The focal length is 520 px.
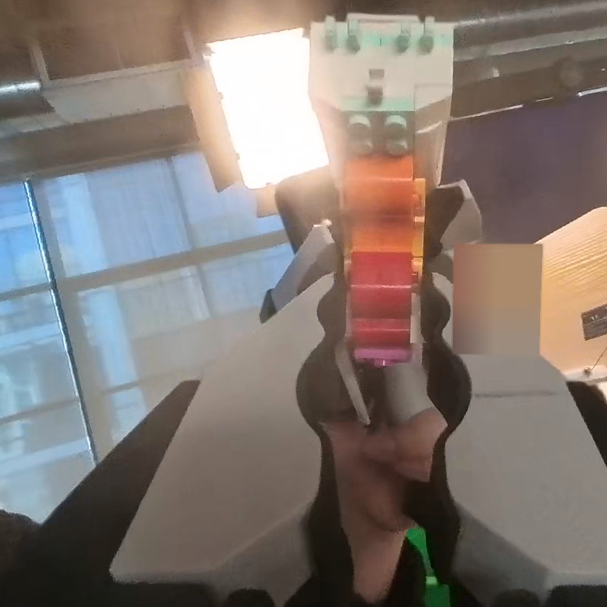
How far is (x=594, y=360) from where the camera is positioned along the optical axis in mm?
643

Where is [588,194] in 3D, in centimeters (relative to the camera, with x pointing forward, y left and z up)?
(181.1, -106.9, 40.7)

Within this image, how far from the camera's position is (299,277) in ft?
0.513

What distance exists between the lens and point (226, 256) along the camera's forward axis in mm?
3302

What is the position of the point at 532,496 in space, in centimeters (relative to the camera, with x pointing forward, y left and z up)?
(6.8, -3.2, -2.7)

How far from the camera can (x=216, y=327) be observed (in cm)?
322.0

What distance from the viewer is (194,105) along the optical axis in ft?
3.669

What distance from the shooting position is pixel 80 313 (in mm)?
3231

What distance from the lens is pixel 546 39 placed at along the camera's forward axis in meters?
2.990

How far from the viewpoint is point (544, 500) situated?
2.64 inches

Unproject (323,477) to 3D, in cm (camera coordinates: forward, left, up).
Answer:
(7.6, -0.3, -2.6)

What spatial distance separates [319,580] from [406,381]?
11.2cm

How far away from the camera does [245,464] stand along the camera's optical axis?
80 millimetres
